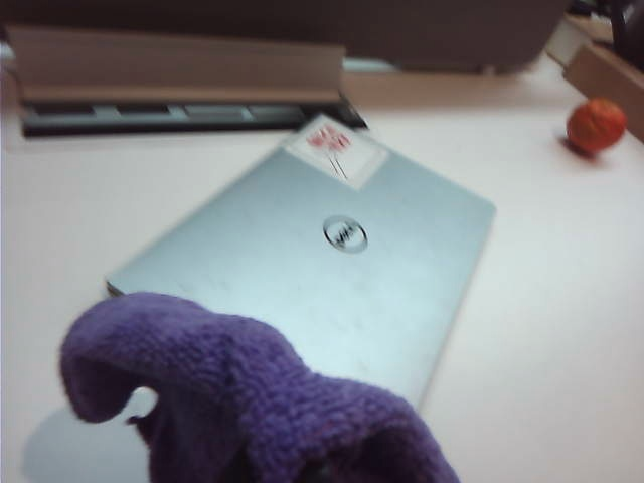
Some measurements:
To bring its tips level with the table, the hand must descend two hundred five millimetres.
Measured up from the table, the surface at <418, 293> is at twenty millimetres.
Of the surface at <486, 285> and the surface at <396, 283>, the surface at <396, 283> is higher.
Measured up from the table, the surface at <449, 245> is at twenty-one millimetres.
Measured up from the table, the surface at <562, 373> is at zero millimetres.
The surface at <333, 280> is twenty millimetres above the table.
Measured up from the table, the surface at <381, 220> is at twenty millimetres.
